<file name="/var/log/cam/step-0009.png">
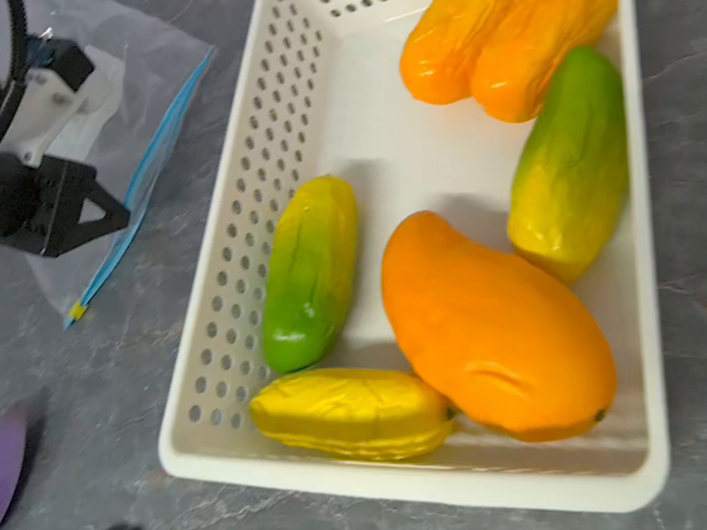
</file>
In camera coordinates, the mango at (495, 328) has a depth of 271 millimetres.
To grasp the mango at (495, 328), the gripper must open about 72 millimetres.
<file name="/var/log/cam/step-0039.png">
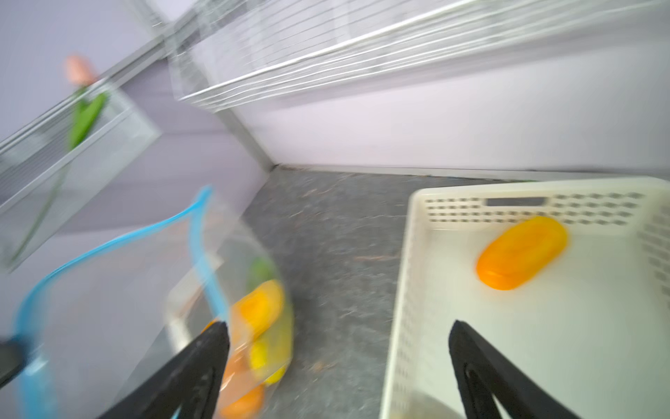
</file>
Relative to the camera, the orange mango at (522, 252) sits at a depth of 277 millimetres.
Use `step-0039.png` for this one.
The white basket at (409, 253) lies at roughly 313 millimetres from the camera.
